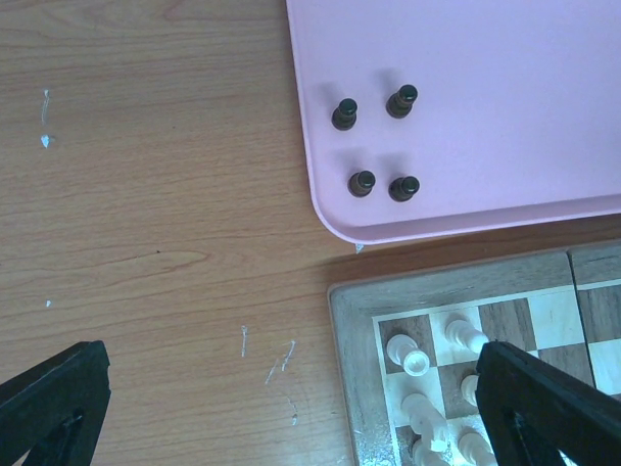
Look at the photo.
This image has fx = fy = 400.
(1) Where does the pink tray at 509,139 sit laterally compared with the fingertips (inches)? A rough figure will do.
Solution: right: 6
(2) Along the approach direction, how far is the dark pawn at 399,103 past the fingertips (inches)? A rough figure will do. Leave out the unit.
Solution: 7
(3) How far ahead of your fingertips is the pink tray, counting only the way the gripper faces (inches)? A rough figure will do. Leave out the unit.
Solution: 7
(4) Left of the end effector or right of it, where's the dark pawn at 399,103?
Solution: right
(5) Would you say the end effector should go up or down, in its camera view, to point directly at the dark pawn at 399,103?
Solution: up
